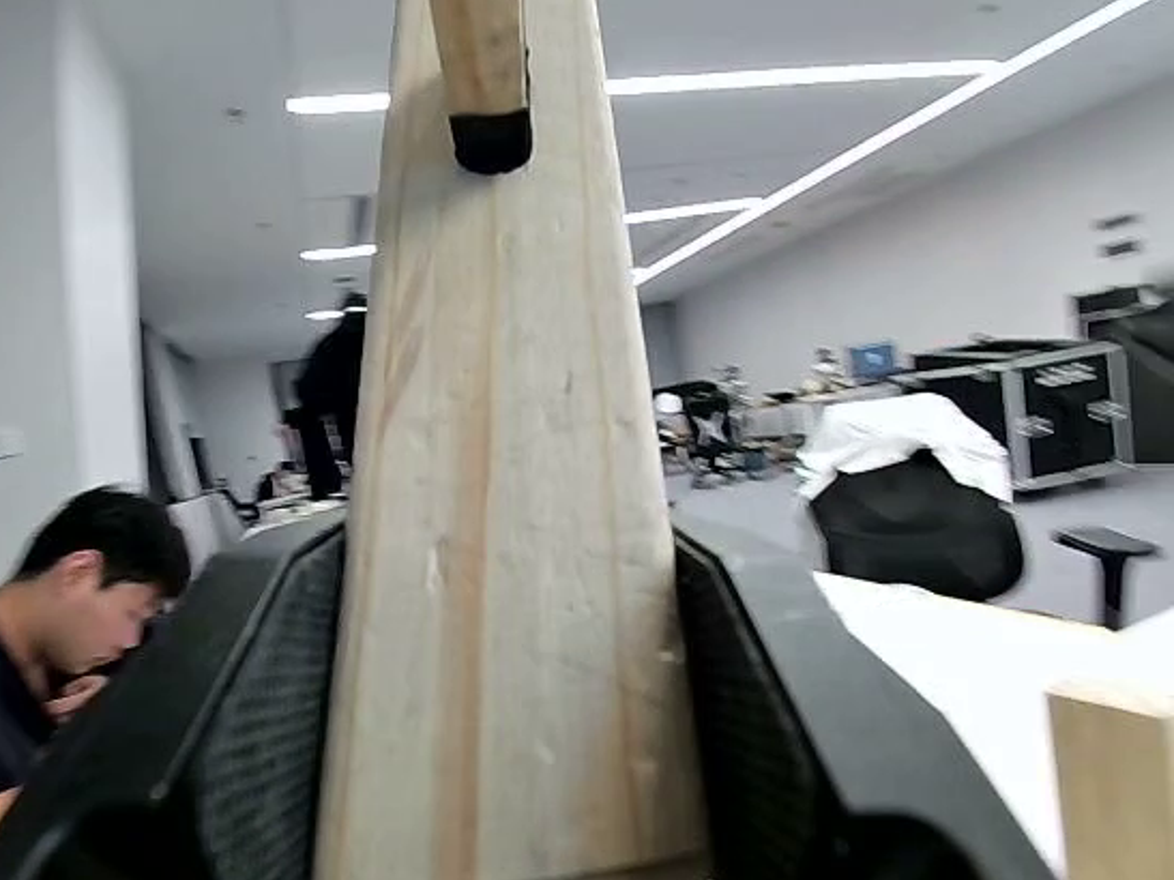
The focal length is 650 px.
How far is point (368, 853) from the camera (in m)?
0.07
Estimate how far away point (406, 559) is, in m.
0.08
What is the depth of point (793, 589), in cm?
6.4
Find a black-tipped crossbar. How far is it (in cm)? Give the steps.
Location: (477, 33)
Opposite edges: (439, 50), (525, 43)
Size in the image = sqrt((525 - 439)^2 + (50 - 43)^2) = 86 px
Physical size ≈ 1.2 cm
Distance from the camera = focal length * physical size / size in the image = 650 * 1.2 / 86 = 9.1 cm
